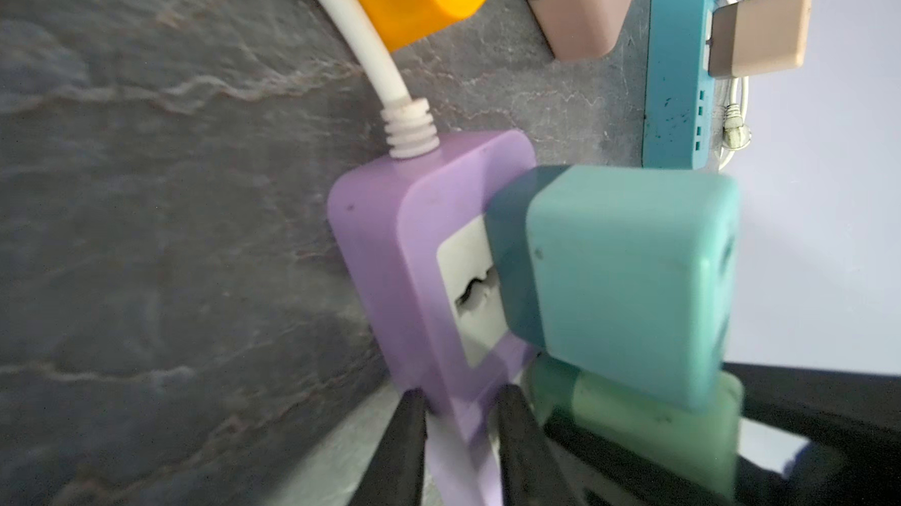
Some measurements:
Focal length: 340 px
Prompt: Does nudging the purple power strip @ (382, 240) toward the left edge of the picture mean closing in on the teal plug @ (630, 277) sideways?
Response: no

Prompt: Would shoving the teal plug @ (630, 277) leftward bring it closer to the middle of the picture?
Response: yes

